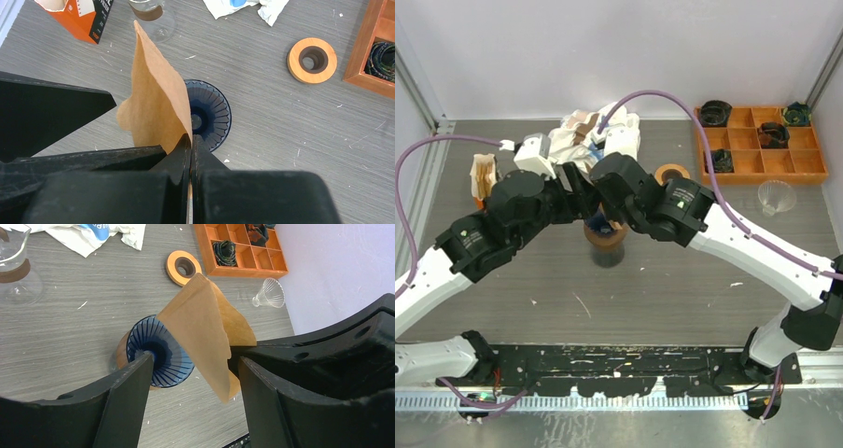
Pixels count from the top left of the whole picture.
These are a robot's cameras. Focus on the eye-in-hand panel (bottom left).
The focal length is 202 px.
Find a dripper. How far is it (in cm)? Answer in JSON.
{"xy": [162, 357], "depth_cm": 31.2}
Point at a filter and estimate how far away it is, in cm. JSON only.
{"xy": [200, 324], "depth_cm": 14.4}
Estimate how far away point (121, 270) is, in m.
0.458
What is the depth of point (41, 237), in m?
0.390
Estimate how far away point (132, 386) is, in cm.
10.5
